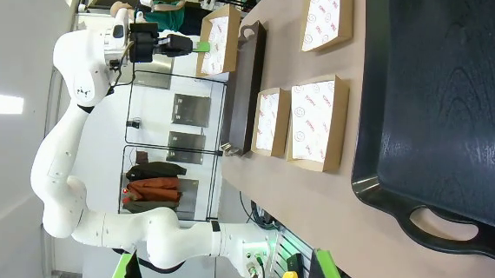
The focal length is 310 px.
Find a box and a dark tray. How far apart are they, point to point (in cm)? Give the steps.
Box: at (278, 128), depth ≈ 63.5 cm
Dark tray: at (426, 145), depth ≈ 27.6 cm
Offset in the image plane ≈ 11.1 cm
Depth offset = 63.5 − 27.6 = 35.9 cm
Total distance = √(offset in the image plane² + depth offset²) = √(11.1² + 35.9²) = 37.6 cm
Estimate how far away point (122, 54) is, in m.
0.611
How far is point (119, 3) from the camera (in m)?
2.675
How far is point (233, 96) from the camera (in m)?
1.067
